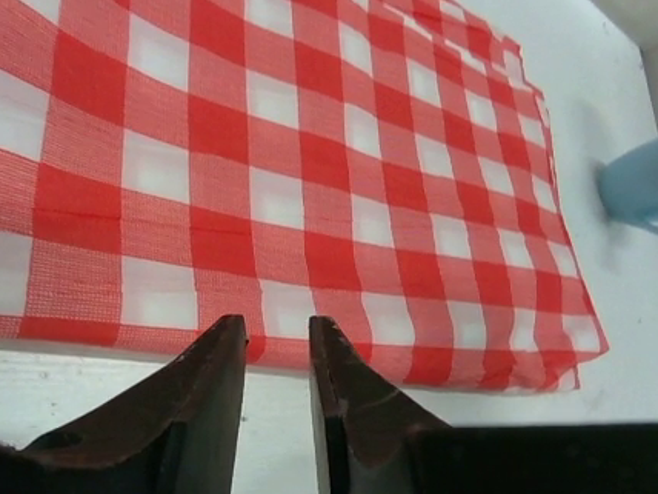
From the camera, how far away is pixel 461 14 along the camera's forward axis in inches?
18.55

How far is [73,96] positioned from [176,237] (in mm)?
65

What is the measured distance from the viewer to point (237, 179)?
0.273 metres

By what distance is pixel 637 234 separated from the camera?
62.5 cm

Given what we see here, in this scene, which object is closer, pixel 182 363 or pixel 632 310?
pixel 182 363

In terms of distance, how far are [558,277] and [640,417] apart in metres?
0.178

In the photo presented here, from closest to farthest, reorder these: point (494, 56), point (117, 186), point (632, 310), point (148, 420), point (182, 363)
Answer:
point (148, 420) → point (182, 363) → point (117, 186) → point (494, 56) → point (632, 310)

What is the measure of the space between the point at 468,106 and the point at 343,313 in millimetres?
216

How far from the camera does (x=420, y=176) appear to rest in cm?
37.4

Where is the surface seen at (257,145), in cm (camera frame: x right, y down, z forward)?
(-3.4, -4.8, 28.7)

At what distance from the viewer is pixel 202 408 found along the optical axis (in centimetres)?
9.5

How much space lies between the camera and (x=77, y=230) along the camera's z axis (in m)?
0.208

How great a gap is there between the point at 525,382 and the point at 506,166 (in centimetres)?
15.7

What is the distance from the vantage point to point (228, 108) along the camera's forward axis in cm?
28.0

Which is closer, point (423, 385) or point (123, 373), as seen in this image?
point (123, 373)

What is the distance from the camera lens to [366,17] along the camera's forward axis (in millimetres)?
381

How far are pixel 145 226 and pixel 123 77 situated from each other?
0.197 ft

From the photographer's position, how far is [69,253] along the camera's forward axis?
204 mm

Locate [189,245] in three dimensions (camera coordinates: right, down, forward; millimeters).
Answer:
(-57, -1, 243)

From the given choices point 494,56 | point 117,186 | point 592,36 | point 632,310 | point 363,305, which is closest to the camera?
point 117,186

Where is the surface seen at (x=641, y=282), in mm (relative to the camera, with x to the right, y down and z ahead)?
(308, 35, 600)

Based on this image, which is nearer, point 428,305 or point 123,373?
point 123,373

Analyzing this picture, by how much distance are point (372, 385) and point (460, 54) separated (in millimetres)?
401
